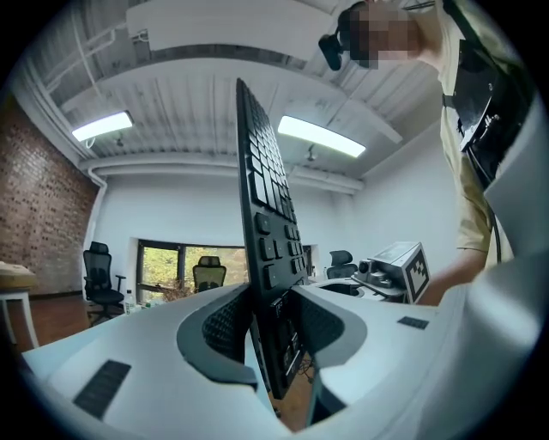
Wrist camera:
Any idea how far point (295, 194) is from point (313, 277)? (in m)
about 1.747 metres
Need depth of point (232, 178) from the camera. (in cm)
about 253.9 centimetres
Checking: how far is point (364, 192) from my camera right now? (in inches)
about 96.8 inches
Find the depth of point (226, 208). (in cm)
about 237.6 centimetres
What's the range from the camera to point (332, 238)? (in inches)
about 109.6 inches
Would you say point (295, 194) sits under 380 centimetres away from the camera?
yes
